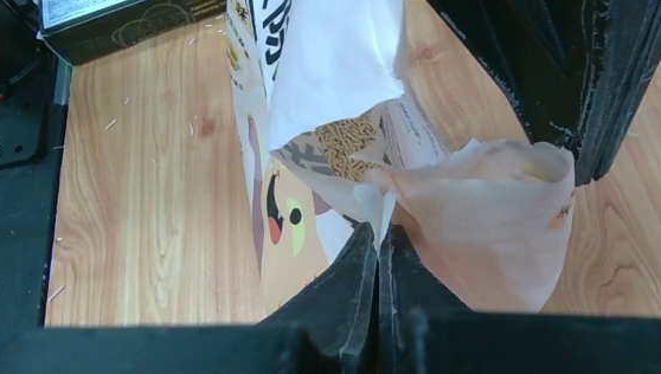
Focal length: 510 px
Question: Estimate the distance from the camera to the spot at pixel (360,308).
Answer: 8.8 centimeters.

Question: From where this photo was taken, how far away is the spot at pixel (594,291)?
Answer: 28.9 centimeters.

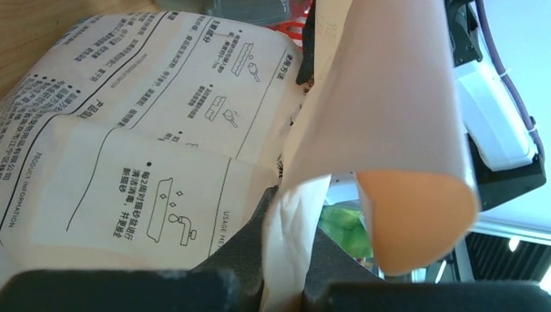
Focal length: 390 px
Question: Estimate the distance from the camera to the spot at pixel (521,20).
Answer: 78.1 centimeters.

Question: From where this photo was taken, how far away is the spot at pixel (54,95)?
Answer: 19.3 centimeters.

